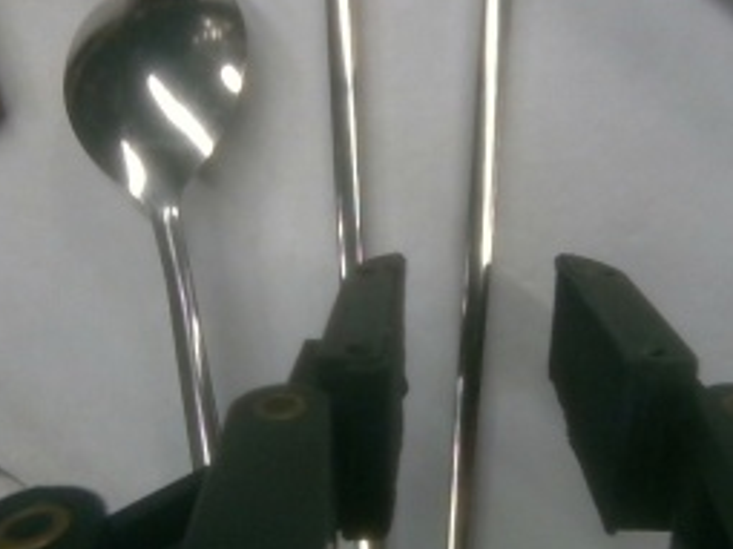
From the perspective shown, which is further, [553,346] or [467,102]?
[467,102]

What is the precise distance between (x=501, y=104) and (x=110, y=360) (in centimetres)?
9.8

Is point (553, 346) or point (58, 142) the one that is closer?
point (553, 346)

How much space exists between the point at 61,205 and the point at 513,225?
3.75 inches

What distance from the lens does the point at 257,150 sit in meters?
0.134

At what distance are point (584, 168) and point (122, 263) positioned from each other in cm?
9.9

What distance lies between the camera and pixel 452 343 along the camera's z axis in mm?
128

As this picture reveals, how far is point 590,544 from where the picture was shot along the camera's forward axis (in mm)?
124

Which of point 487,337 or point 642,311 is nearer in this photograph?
point 642,311

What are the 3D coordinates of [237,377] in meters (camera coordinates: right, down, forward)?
(-0.026, 0.021, 0.134)

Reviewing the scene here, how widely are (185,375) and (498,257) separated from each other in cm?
6.9

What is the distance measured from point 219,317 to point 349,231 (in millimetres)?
33

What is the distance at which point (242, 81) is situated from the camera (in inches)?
4.90

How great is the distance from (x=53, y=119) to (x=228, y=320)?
0.057m

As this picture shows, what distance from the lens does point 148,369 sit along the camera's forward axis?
136 mm

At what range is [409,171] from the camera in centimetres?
12.9

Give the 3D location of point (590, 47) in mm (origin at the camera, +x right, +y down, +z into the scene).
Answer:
(47, -47, 125)

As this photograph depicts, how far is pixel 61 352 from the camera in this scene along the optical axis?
13.8 cm

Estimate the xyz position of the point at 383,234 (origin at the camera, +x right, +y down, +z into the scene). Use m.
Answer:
(0.004, -0.008, 0.130)

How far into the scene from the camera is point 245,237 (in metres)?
0.134

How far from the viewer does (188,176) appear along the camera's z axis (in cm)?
12.4
